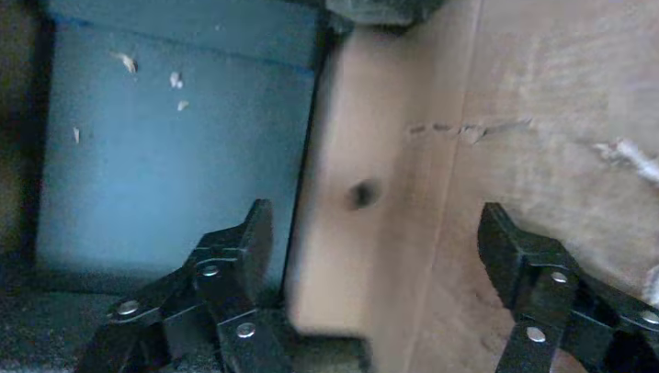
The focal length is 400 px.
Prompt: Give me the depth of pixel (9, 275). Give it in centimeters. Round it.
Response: 28 cm

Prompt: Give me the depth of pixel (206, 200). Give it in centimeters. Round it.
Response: 31 cm

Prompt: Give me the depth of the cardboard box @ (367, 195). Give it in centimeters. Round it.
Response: 27 cm

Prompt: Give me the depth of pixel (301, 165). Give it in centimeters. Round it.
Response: 31 cm

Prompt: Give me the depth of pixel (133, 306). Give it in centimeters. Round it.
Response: 10 cm

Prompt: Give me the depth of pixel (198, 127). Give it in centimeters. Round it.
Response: 30 cm

